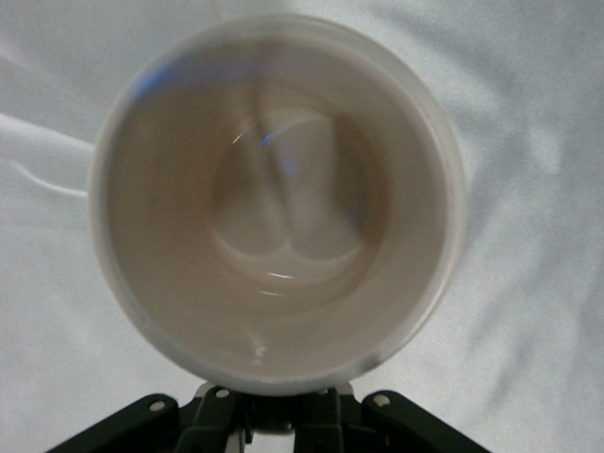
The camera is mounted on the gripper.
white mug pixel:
(x=274, y=198)
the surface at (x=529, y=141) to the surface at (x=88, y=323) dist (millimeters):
245
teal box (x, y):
No teal box visible
